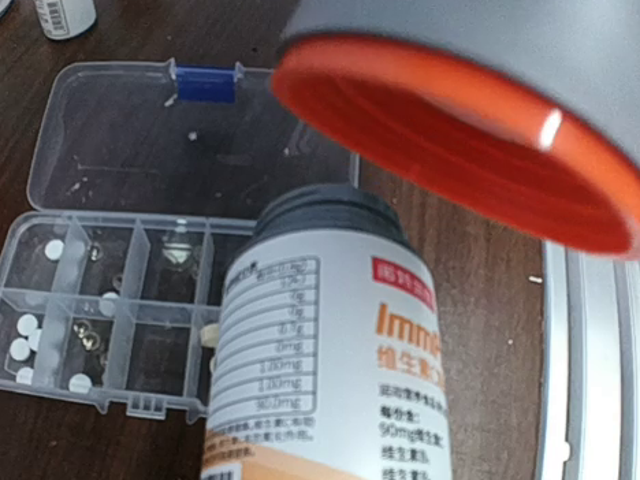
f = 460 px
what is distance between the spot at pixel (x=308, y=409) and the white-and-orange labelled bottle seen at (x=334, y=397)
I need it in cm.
0.5
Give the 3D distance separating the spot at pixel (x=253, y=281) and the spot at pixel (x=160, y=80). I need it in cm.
13.3
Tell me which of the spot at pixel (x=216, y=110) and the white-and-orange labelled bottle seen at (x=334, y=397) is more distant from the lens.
spot at pixel (x=216, y=110)
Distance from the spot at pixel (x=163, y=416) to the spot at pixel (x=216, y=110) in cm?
13.8
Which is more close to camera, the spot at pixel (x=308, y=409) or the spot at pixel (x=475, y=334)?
spot at pixel (x=308, y=409)
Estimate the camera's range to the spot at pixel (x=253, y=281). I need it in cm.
9.3
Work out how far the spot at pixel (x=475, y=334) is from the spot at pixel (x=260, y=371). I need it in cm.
11.2
